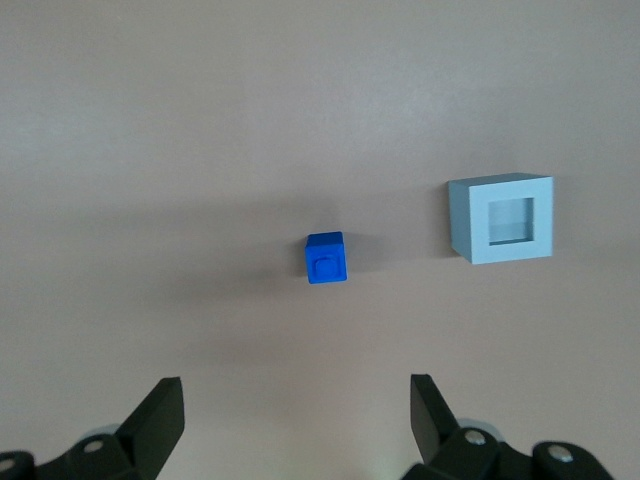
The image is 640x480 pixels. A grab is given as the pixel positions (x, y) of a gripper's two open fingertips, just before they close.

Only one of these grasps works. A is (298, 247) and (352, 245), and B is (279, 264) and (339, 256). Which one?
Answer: A

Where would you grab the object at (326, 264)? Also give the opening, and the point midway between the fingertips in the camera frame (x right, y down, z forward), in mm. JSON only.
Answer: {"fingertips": [[299, 261], [353, 255]], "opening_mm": 68, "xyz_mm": [2, 22, 474]}

